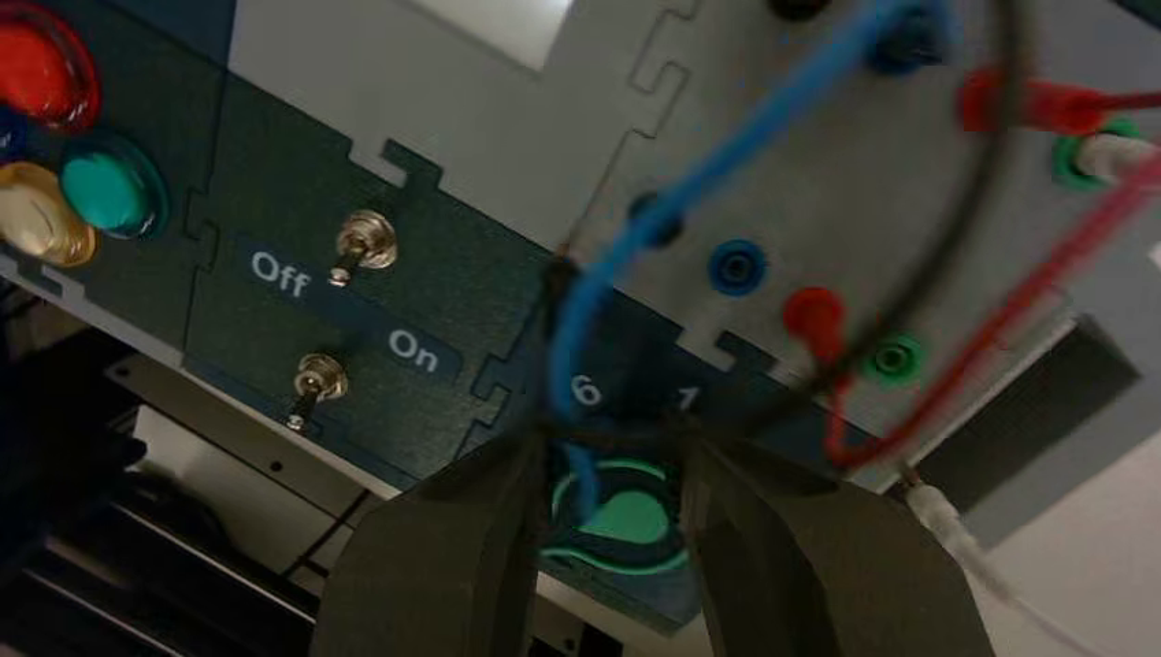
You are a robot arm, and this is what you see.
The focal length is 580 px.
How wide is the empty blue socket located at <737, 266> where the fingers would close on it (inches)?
0.5 in
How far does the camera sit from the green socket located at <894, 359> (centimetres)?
Close to 14.6 cm.
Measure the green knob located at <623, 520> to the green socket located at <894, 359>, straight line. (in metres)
Looks like 0.082 m.
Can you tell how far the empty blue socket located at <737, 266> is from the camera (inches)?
Maybe 5.7 in.
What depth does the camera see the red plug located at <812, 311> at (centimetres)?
It's roughly 14.2 cm from the lens.
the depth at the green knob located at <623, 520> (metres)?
I'd estimate 0.161 m.
